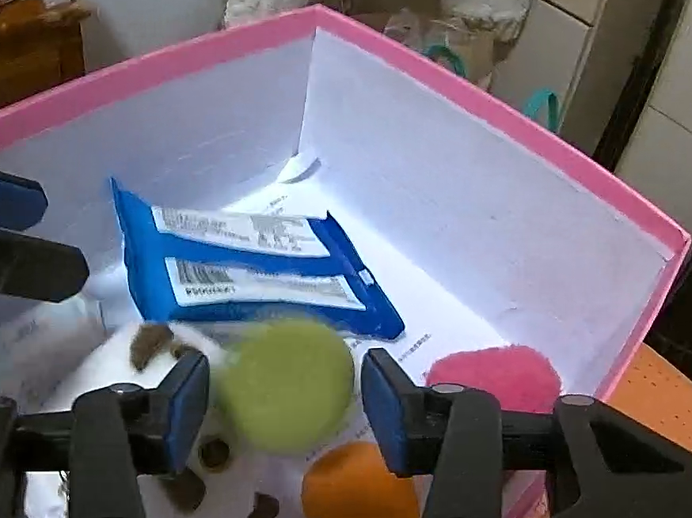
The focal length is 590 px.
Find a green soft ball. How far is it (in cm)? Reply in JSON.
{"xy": [285, 385], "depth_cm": 12.8}
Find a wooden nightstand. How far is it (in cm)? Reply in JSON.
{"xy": [25, 50], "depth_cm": 85.0}
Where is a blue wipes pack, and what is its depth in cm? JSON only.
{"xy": [197, 268], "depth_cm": 22.3}
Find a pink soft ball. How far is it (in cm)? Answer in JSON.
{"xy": [519, 375], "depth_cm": 21.5}
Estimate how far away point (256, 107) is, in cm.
28.7
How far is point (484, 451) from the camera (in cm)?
7.7
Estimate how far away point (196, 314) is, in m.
0.201
